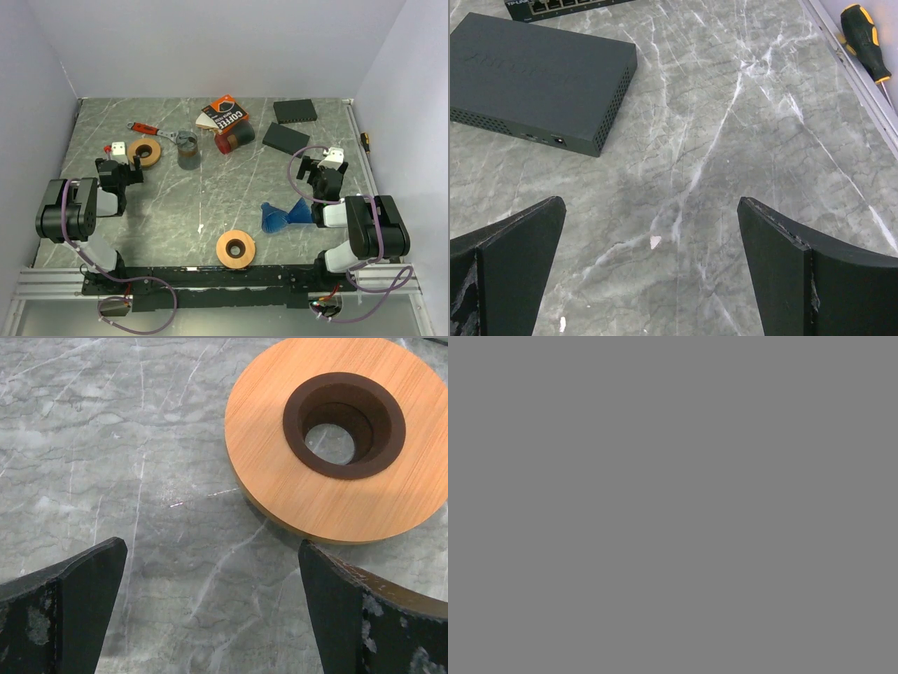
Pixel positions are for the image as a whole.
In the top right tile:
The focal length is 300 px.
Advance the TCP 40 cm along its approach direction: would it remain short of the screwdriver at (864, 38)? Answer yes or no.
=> No
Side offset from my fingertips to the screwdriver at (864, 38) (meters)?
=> Right by 0.203 m
